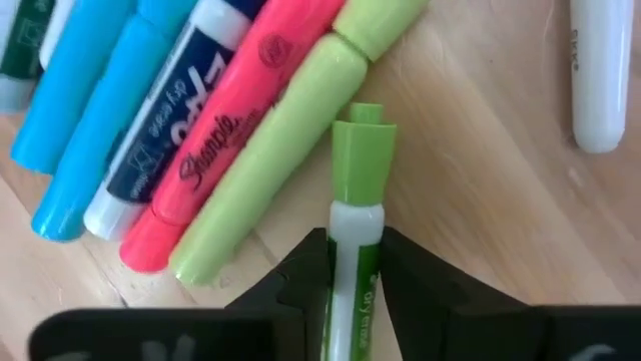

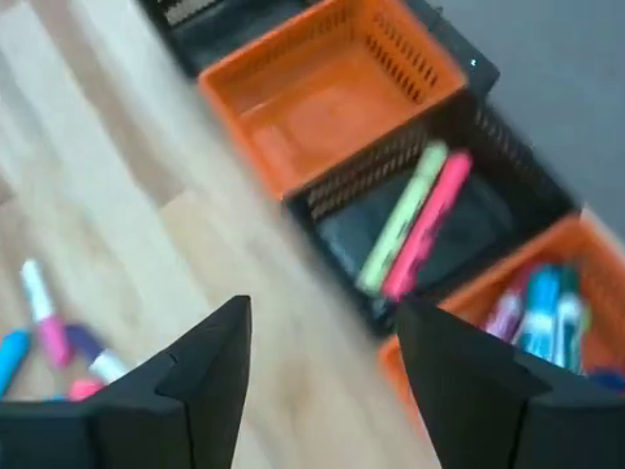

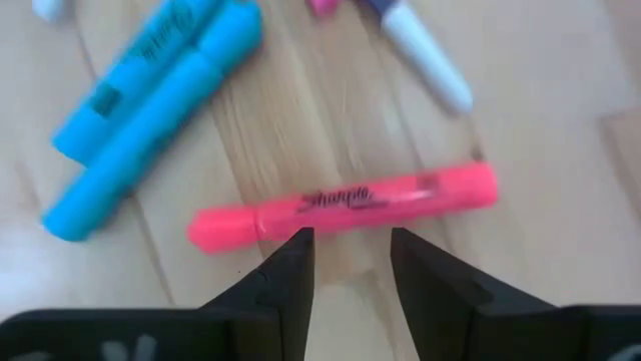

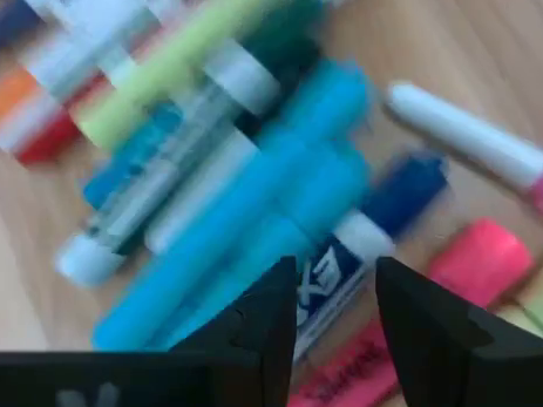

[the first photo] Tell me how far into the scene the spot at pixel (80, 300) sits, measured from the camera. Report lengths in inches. 6.0
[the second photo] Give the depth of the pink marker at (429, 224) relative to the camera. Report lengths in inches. 12.0
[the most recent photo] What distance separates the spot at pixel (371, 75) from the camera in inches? 5.0
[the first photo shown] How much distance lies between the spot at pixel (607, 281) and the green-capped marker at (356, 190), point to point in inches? 3.2
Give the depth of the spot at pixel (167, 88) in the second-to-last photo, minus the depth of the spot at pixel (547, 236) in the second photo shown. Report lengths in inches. -5.2
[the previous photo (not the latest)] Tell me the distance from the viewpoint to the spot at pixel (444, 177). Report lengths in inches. 5.0
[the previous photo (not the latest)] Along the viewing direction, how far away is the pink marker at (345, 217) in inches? 4.9
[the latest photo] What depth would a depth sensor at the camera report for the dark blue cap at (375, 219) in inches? 4.3
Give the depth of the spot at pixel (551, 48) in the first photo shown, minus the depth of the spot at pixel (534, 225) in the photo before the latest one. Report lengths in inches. -2.0
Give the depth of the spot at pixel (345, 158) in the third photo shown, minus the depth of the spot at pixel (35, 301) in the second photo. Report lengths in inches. -6.5
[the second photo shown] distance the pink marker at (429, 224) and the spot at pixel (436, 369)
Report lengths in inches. 9.1
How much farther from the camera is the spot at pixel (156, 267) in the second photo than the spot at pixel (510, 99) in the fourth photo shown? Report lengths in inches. 8.2
